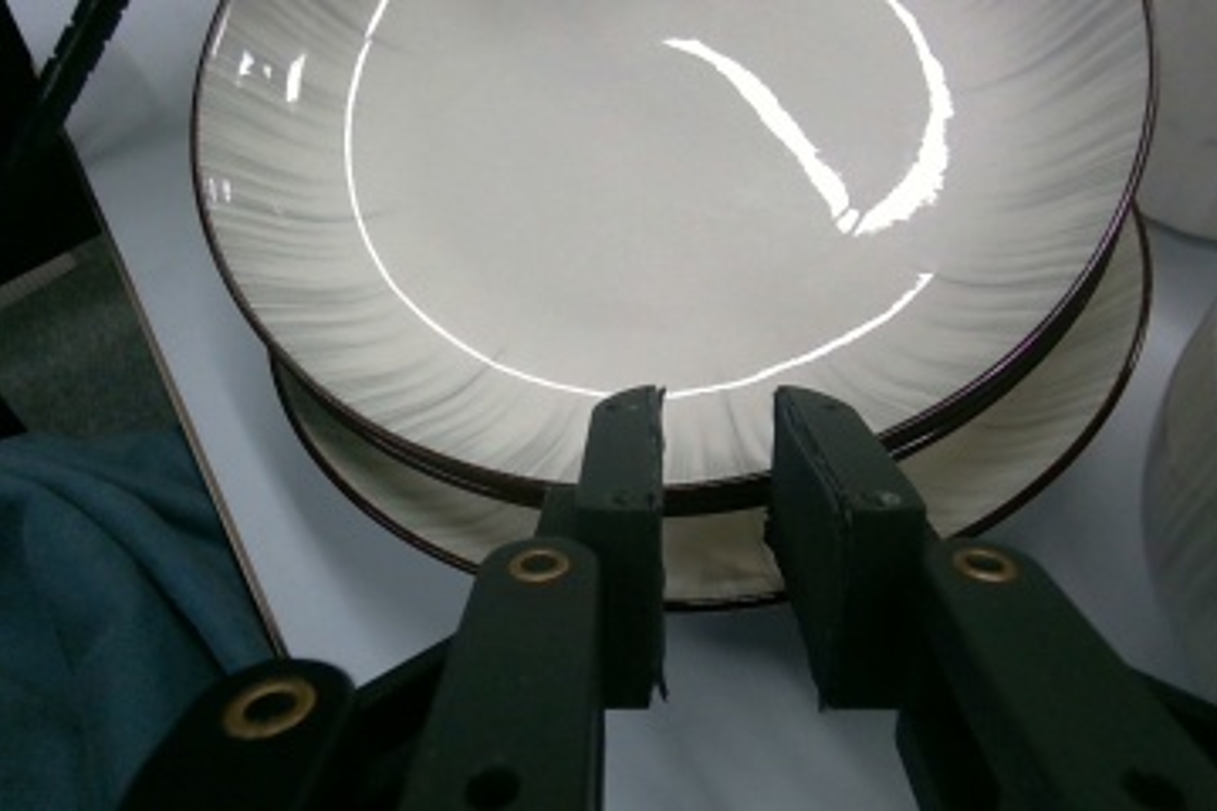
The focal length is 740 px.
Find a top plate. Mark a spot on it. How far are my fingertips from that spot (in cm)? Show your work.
Where the fingertips would meet: pixel (714, 448), depth ≈ 11.2 cm
Top plate: pixel (654, 187), depth ≈ 17.7 cm
Forward = object depth − fingertip depth = 17.7 − 11.2 = 6.5 cm
Right of the fingertips ≈ -0.9 cm
Down from the fingertips ≈ -5.9 cm
Straight-line distance = √(forward² + right² + down²) = √(6.5² + (-0.9)² + (-5.9)²) = 8.8 cm
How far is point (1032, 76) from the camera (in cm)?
15.5
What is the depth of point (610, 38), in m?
0.190
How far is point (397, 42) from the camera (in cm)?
18.9
